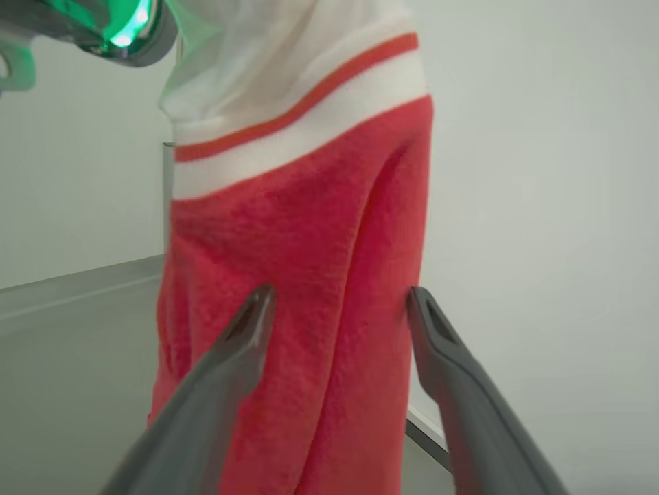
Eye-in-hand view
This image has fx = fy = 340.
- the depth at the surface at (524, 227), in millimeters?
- 473 millimeters.
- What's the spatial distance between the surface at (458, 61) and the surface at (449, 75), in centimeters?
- 2.3 centimeters.
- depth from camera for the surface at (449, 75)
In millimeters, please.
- 520 millimeters.
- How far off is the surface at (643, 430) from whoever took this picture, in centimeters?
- 39.4 centimeters.
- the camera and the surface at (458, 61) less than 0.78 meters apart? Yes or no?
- Yes.
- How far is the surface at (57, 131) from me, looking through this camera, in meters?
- 0.554 meters.
